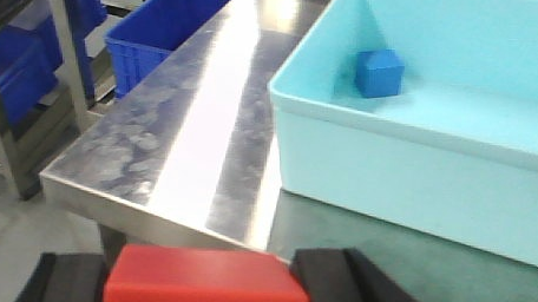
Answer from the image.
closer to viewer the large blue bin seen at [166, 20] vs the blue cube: The blue cube.
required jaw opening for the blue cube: 4.3 cm.
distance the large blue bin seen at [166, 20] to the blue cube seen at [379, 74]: 89.8 cm.
